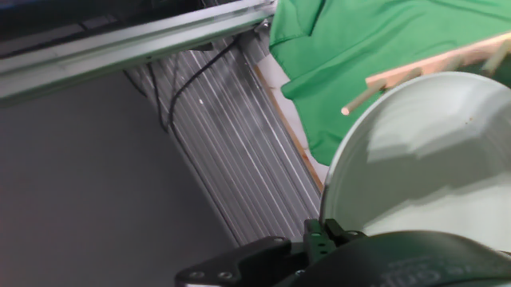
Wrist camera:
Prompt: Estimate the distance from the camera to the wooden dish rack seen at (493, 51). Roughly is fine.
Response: 13 inches

